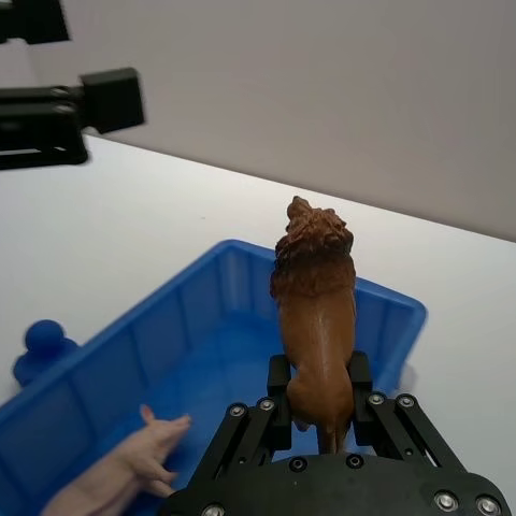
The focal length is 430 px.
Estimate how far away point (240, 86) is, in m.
0.583
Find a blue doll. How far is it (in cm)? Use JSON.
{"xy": [45, 346], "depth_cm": 30.7}
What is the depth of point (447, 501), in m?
0.098
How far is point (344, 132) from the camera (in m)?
0.549
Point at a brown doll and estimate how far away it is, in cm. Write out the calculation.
Pixel: (314, 291)
Edges: (313, 208), (313, 424)
Size in pixels = 424 − 208 = 216 px
Physical size ≈ 8.0 cm
Depth = focal length × physical size ÷ size in pixels = 430 × 8.0 ÷ 216 = 15.9 cm
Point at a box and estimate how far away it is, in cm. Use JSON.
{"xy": [159, 344], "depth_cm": 30.6}
